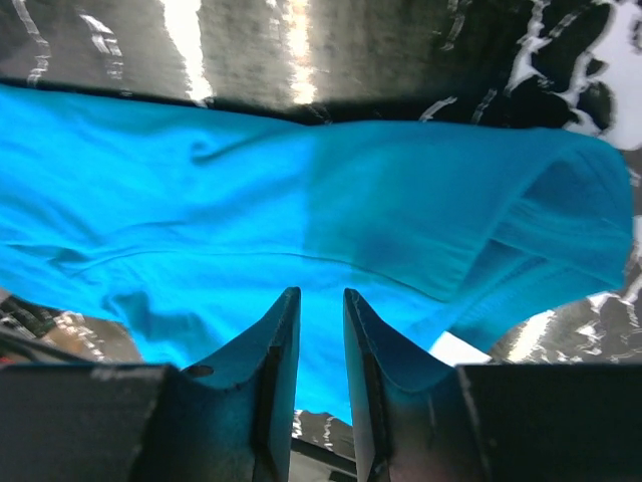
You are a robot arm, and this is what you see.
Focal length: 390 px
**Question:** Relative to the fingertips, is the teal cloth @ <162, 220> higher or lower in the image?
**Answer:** Higher.

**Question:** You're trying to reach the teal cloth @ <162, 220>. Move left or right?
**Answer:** left

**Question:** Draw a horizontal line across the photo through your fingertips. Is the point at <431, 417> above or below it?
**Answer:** Below.

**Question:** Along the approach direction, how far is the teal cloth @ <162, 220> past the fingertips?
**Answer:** 46 millimetres.

